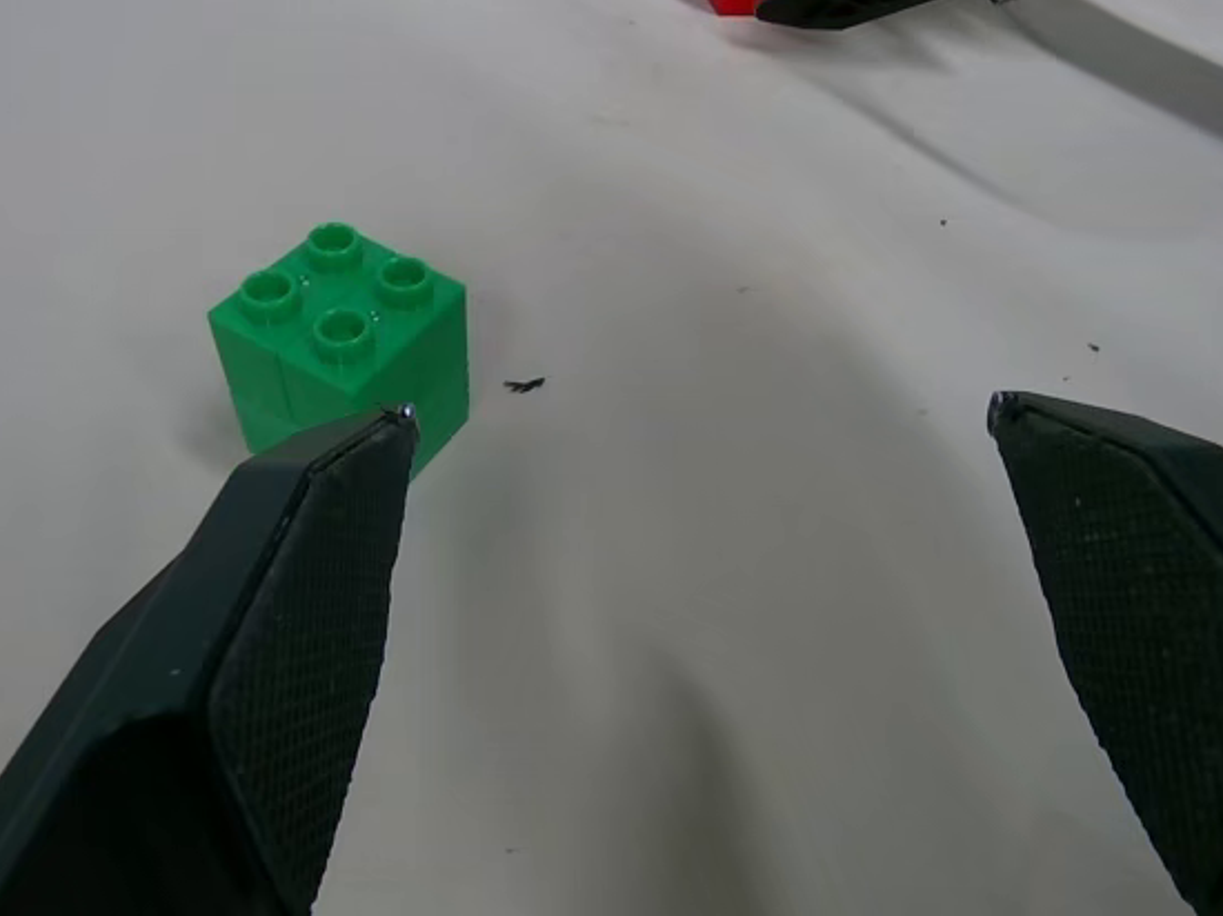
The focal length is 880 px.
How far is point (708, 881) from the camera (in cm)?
13.1
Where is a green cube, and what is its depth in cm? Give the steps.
Pixel: (345, 327)
Edges: (212, 326), (466, 357)
Size in pixels = √((466 - 212)² + (357 - 326)²) = 256 px
Real size ≈ 4.4 cm
Distance = focal length · real size / size in pixels = 880 · 4.4 / 256 = 15.1 cm
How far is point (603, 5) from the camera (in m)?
0.31
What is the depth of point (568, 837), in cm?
13.2
